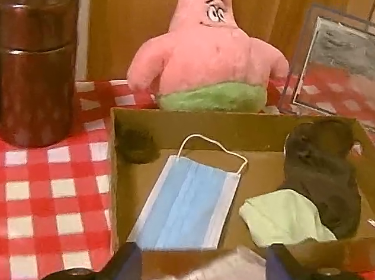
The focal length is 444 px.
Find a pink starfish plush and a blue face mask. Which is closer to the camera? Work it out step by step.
Pink starfish plush: at (209, 37), depth ≈ 56.8 cm
Blue face mask: at (188, 202), depth ≈ 50.8 cm
Depths: 50.8 < 56.8
Closer to the camera: blue face mask
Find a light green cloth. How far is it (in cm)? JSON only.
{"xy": [283, 218], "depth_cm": 45.5}
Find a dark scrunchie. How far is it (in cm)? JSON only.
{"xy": [139, 143], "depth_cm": 55.1}
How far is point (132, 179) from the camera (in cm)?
52.8
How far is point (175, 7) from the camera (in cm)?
66.2
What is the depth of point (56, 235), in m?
0.45
